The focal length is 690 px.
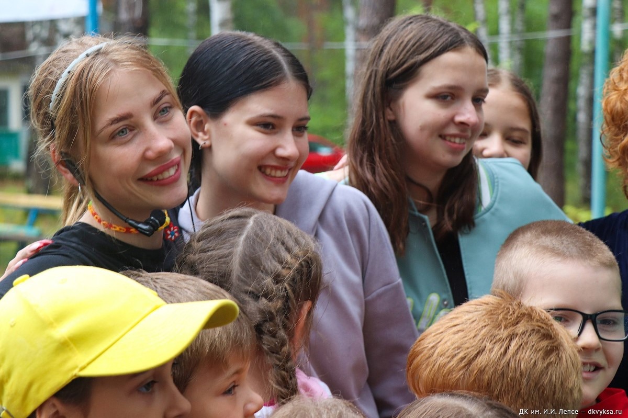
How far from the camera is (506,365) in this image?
1789mm

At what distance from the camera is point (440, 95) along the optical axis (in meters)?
3.08

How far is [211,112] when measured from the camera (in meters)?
2.74

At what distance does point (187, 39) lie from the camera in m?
22.8

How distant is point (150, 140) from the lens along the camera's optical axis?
2230 mm

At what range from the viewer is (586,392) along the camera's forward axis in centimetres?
221

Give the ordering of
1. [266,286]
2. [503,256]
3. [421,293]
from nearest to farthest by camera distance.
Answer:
[266,286] < [503,256] < [421,293]

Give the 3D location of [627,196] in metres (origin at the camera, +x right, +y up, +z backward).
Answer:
(1.26, 0.05, -2.78)

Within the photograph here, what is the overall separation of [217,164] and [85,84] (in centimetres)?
71

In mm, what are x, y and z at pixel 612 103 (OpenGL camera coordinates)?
(1203, 427, -2781)

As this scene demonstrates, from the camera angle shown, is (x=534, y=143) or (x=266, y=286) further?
(x=534, y=143)

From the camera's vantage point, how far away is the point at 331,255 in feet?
8.70

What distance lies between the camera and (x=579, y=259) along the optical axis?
2.31 meters

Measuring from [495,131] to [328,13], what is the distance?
24.6 meters

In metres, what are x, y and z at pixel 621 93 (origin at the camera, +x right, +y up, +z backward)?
(1.22, 0.46, -2.74)

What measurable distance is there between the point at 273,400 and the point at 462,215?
4.86 feet

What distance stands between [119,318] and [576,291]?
4.84ft

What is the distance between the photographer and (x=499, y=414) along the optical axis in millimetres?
1595

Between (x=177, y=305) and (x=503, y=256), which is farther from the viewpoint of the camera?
(x=503, y=256)

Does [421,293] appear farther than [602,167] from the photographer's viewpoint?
No

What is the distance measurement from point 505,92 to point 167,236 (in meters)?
2.22

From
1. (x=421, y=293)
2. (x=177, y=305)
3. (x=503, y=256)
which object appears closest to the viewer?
(x=177, y=305)

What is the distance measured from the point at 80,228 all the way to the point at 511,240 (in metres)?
1.52
